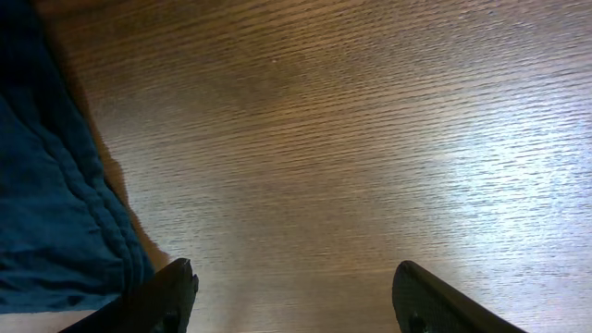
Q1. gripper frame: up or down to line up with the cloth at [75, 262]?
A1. down

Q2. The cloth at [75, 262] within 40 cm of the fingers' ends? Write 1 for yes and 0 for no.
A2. 1

